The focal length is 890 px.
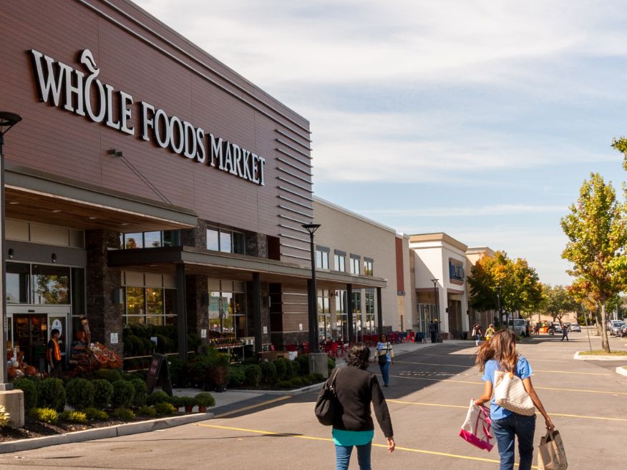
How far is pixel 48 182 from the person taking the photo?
18.9 m

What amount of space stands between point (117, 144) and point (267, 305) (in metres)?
18.1

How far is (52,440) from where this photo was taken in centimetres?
1443

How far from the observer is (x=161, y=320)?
32.0 m

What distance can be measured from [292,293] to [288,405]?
2554cm

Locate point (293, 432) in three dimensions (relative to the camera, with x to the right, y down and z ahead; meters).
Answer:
(-0.36, 3.55, 15.97)

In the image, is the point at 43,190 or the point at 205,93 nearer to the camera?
the point at 43,190

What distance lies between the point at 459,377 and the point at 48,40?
17.8 metres

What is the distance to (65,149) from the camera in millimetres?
24967

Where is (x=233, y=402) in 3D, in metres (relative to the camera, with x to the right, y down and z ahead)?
(-2.01, 4.22, 22.19)

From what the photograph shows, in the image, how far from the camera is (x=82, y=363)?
23.0 m

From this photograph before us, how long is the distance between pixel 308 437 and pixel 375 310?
50.6 meters

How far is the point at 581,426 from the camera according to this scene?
17021 millimetres

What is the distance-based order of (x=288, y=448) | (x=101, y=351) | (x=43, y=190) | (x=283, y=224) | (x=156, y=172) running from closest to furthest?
(x=288, y=448)
(x=43, y=190)
(x=101, y=351)
(x=156, y=172)
(x=283, y=224)

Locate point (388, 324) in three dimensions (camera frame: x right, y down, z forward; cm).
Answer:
(573, 700, 7063)

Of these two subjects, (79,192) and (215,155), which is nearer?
(79,192)

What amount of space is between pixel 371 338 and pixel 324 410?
46.2 m

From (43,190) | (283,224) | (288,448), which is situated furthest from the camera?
(283,224)

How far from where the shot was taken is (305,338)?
4882 centimetres

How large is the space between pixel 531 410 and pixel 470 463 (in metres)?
3.53

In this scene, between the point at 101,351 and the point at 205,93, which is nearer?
the point at 101,351

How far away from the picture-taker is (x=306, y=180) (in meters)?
48.9

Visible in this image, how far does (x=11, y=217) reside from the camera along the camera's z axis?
2274cm
